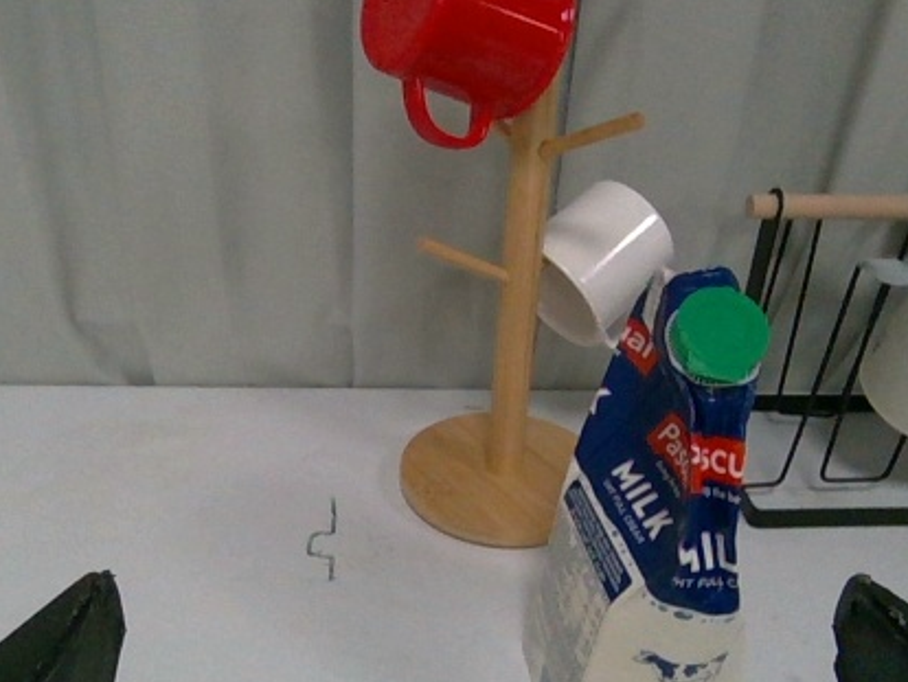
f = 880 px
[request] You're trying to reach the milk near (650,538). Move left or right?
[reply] Right
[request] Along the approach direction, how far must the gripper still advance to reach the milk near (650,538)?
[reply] About 17.6 cm
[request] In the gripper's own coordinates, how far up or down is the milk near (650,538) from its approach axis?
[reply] 13.7 cm down
